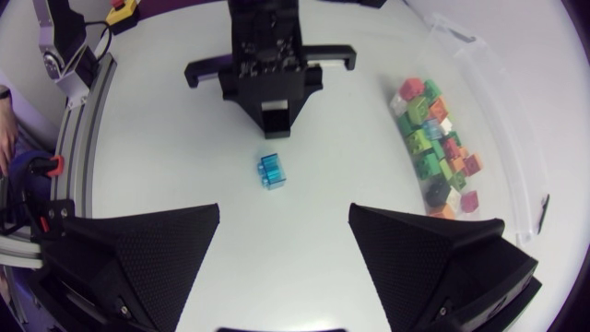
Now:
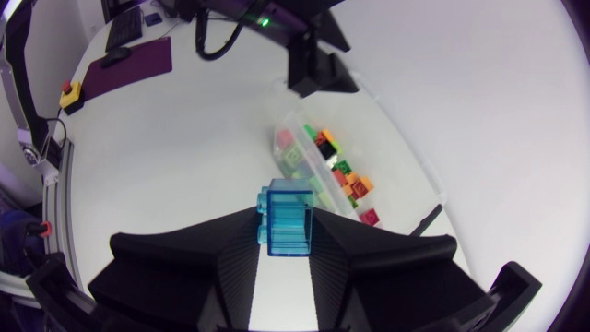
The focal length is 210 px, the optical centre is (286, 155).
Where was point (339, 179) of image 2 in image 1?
[452, 149]
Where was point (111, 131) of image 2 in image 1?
[173, 48]
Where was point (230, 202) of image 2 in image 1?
[340, 153]
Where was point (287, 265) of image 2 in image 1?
hidden
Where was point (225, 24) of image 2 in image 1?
out of view
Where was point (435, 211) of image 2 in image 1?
[546, 200]
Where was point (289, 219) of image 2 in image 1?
moved
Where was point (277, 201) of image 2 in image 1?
moved
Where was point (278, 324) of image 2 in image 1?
[370, 318]
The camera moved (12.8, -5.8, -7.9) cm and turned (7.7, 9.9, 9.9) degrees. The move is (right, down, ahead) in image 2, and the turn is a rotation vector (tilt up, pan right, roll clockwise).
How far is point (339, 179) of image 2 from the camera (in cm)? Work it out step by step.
Match in image 1: (452, 149)
Lens distortion: too large to triangulate
Estimated depth ≈ 39.6 cm
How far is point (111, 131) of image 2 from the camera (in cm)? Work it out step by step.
Match in image 1: (173, 48)
Lens distortion: too large to triangulate
Estimated depth ≈ 37.1 cm
